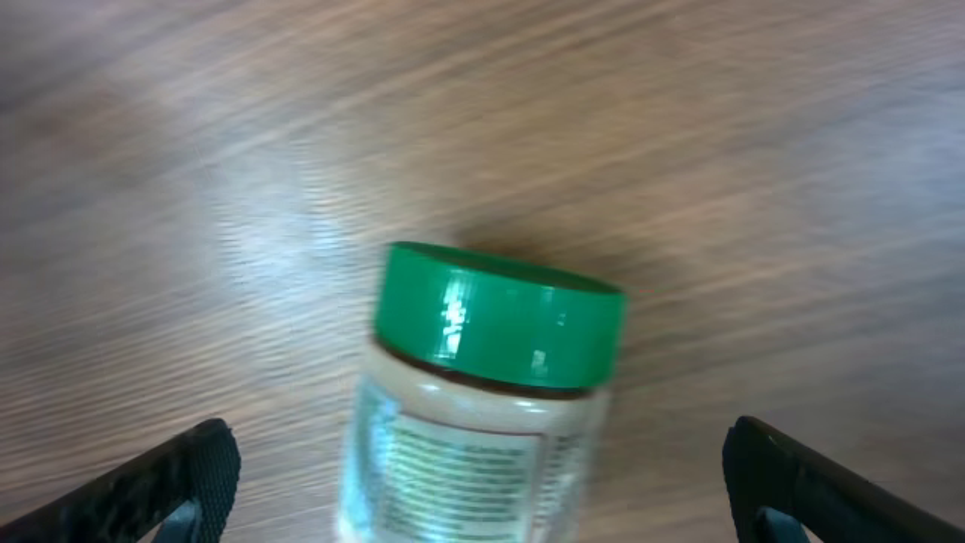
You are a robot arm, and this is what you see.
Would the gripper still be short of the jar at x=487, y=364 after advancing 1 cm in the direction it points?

Yep.

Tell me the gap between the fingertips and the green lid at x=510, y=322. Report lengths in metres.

0.031 m in a straight line.

